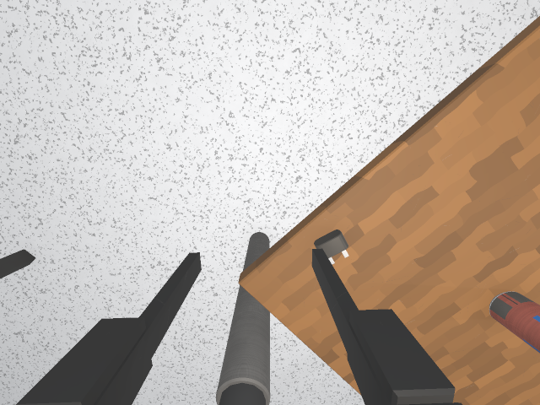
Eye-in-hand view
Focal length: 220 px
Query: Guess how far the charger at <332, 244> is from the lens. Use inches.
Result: around 11.5 inches
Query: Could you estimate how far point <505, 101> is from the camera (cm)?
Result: around 27.1 centimeters
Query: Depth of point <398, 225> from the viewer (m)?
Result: around 0.309 meters
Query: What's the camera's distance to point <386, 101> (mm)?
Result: around 843 millimeters
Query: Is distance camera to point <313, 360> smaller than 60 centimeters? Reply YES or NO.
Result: NO
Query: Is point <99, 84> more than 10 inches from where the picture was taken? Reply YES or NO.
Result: YES
